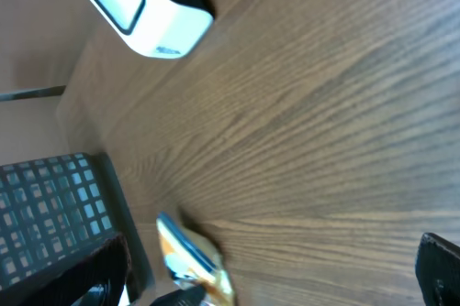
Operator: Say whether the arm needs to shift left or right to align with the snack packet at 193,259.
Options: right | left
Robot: left
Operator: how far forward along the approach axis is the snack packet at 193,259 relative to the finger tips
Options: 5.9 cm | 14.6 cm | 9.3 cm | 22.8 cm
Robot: 22.8 cm
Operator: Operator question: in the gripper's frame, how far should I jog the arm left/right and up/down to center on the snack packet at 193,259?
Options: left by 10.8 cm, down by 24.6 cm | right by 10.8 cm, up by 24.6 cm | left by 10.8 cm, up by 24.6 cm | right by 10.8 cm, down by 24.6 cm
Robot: left by 10.8 cm, down by 24.6 cm
